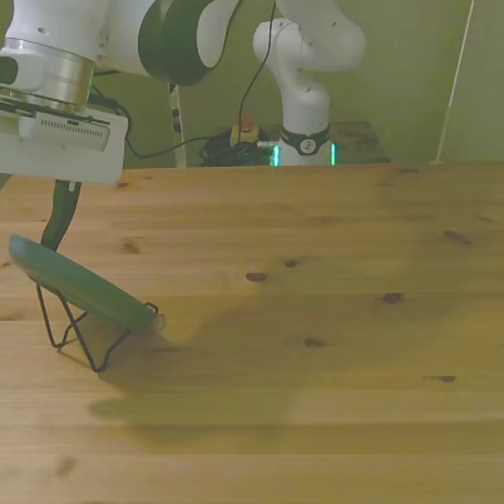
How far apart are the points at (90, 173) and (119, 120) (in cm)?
6.7
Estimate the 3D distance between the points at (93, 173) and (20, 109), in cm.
10.4
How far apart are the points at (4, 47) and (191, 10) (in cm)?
17.9
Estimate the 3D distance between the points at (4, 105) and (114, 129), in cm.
12.1
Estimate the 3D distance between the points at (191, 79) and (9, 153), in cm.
19.5
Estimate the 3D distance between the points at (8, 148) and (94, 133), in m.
0.094
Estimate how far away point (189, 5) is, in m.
0.475
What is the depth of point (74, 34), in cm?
46.0
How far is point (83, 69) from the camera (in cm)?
47.4
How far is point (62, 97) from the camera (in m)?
0.463
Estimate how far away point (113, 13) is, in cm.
50.3
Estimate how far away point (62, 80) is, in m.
0.459
